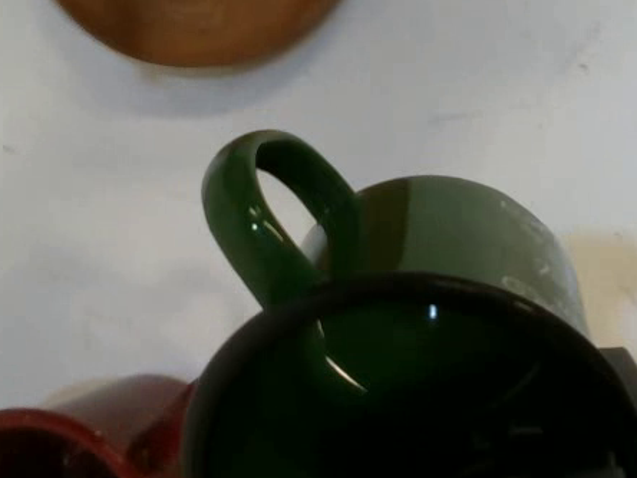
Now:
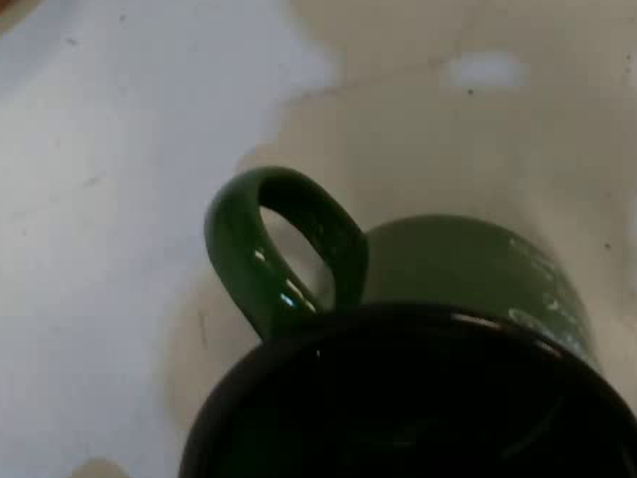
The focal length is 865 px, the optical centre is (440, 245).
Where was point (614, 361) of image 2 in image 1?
[616, 316]
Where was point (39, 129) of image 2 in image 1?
[270, 119]
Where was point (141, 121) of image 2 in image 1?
[333, 120]
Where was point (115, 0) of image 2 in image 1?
[334, 46]
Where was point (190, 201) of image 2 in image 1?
[351, 174]
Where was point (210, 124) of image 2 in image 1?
[374, 126]
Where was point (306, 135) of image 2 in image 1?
[432, 139]
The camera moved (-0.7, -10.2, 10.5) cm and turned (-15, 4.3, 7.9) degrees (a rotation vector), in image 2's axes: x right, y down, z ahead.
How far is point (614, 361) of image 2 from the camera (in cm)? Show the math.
Match in image 1: (616, 316)
Lens distortion: small
Without the rotation = (616, 316) rotated by (15, -4.3, -7.9) degrees = (544, 68)
Shift in y = 68 − 361 = -293 px
Pixels from centre = 68 − 245 = -177 px
Depth = (focal length × move down − pixels from centre × move ahead) ÷ shift = (865 × (-10.2) − (-177) × 10.5) ÷ (-293) = (-8823 − (-1858.5)) ÷ (-293) = -6964.5 ÷ (-293) = 23.8 cm
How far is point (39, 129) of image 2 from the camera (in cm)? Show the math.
Match in image 1: (270, 119)
Lens distortion: small
Without the rotation = (270, 119) rotated by (15, -4.3, -7.9) degrees = (152, -99)
Shift in y = -99 − 129 = -228 px
Pixels from centre = -99 − 245 = -344 px
Depth = (focal length × move down − pixels from centre × move ahead) ÷ shift = (865 × (-10.2) − (-344) × 10.5) ÷ (-228) = (-8823 − (-3612)) ÷ (-228) = -5211 ÷ (-228) = 22.9 cm
